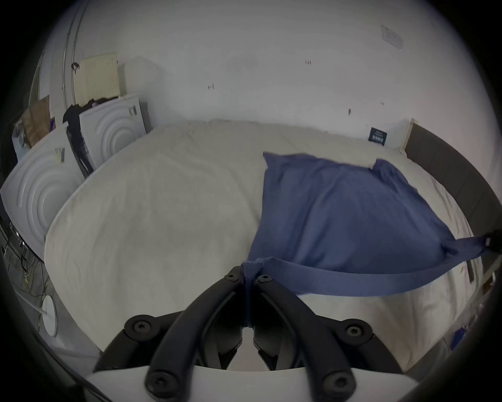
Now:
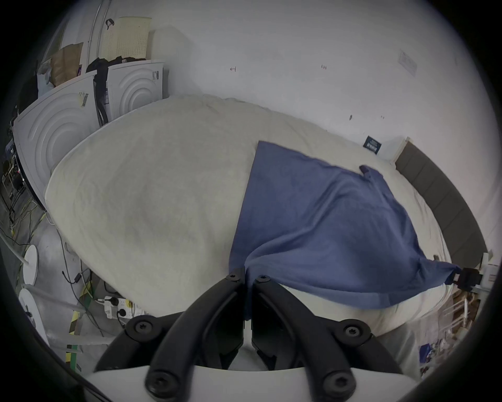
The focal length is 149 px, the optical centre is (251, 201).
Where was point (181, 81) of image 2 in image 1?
[161, 111]
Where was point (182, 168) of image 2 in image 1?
[154, 245]
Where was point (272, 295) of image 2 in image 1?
on the gripper
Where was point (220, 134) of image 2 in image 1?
[199, 177]
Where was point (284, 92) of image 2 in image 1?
[271, 100]
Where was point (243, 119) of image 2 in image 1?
[228, 145]
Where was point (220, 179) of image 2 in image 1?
[200, 258]
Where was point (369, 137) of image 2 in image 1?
[372, 129]
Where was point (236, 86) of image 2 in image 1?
[218, 105]
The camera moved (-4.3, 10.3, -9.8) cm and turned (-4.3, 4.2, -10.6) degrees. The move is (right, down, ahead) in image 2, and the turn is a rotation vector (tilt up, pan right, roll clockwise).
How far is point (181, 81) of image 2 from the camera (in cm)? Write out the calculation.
Same point in image 1: (161, 111)
Lens distortion: too large to triangulate
Depth ≈ 92.7 cm
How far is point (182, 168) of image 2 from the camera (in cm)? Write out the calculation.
Same point in image 1: (154, 245)
Lens distortion: too large to triangulate
Depth ≈ 31.2 cm
